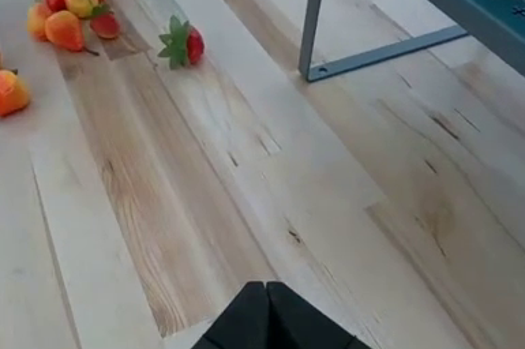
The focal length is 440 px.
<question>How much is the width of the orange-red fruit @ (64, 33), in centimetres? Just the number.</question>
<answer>3.3</answer>
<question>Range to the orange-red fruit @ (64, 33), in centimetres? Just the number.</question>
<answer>39.5</answer>
